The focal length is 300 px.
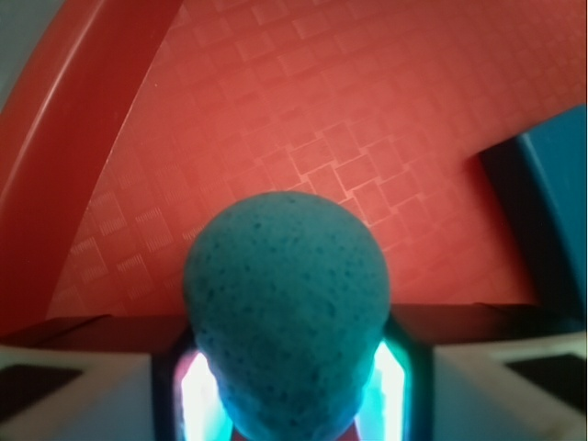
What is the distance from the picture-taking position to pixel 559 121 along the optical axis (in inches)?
2.66

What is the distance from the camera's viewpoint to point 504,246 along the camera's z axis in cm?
8.0

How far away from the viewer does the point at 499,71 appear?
0.286 feet

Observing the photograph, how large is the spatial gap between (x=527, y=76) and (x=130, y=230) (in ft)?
0.413

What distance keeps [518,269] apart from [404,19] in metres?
0.079

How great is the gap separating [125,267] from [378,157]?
2.72 inches

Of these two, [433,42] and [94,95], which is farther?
[433,42]

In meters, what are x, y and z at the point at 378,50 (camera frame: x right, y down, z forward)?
(0.028, -0.050, 0.083)

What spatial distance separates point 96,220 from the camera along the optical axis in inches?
2.78

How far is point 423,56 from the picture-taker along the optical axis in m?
0.084

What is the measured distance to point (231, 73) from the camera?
0.078 m

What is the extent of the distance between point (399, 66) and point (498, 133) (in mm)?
35

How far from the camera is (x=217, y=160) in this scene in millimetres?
75

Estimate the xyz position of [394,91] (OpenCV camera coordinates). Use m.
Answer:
(0.032, -0.037, 0.082)

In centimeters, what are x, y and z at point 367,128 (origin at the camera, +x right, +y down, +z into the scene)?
(2.4, -2.6, 8.0)

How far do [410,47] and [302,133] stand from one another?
43 mm

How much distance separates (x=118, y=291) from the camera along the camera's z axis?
6.9 centimetres

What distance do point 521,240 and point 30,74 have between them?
0.121m

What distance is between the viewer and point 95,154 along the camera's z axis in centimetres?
6.8
